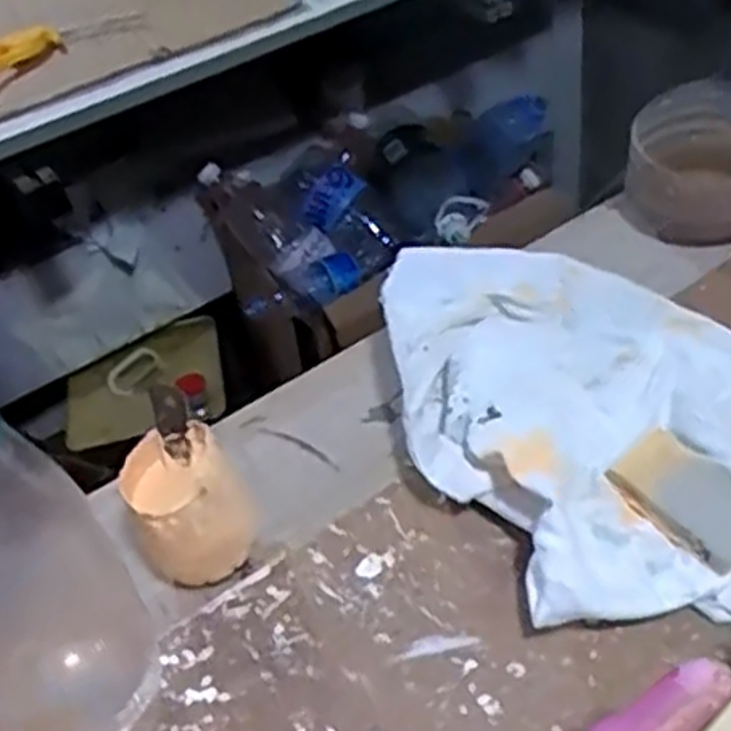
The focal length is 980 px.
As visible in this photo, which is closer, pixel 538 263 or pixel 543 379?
pixel 543 379

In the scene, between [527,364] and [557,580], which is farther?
[527,364]

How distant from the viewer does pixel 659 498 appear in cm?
47.4

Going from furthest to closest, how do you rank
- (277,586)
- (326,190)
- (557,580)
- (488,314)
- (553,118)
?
(553,118)
(326,190)
(488,314)
(277,586)
(557,580)

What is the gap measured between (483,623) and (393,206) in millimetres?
1068

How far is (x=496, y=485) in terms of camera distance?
50.1 cm

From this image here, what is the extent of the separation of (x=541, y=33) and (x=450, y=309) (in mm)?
1312

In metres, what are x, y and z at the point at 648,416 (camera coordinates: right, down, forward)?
(0.145, 0.026, 0.505)

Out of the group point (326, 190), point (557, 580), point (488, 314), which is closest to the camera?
point (557, 580)

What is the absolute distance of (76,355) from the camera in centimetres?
162.5

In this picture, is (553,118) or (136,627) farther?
(553,118)

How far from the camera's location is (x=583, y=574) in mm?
438

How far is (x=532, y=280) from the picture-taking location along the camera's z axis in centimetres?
61.1

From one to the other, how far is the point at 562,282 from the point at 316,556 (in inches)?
8.91

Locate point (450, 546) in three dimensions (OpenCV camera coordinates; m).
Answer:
(0.043, 0.093, 0.508)

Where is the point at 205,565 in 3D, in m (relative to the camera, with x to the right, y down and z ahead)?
(-0.079, 0.099, 0.494)

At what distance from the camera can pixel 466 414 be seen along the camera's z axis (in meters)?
0.52

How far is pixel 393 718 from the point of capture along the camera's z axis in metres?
0.45

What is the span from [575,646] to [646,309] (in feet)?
0.68

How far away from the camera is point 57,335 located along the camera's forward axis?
158.4 cm

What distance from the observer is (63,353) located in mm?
1607

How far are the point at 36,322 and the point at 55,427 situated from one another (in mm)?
331

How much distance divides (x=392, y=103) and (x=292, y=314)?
19.97 inches
